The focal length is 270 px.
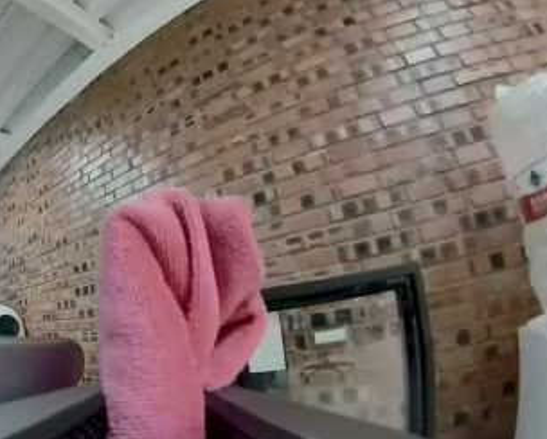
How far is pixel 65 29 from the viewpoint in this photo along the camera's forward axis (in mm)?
1148

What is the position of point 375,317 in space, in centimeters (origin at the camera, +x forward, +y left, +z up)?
(51.0, -19.4, -17.2)

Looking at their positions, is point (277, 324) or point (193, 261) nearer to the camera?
point (193, 261)

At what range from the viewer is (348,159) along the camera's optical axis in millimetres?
901

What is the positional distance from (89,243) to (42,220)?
0.551m

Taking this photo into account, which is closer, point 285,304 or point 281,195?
point 285,304

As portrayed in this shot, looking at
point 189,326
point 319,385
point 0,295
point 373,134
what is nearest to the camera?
point 189,326

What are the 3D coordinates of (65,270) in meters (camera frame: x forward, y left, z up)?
(1.140, 1.091, -0.271)

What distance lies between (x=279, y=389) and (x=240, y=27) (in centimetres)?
130.4

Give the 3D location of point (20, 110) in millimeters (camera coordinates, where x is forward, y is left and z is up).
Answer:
(1585, 2051, 1056)

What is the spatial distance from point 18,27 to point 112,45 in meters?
0.724

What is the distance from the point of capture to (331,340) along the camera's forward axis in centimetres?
49.8

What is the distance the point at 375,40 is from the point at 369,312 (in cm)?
91.6

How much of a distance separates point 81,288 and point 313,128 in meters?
1.264

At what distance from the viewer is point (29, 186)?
53.83 inches

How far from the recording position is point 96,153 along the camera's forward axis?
3.955 feet

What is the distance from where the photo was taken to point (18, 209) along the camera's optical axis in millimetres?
1379

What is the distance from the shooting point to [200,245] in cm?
9.2

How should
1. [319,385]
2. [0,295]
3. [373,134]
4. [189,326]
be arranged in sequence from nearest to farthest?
1. [189,326]
2. [319,385]
3. [373,134]
4. [0,295]

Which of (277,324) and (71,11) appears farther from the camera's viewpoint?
(71,11)

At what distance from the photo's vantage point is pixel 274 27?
104.9 cm

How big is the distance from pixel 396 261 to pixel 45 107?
227.7cm

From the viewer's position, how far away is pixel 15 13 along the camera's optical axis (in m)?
0.984
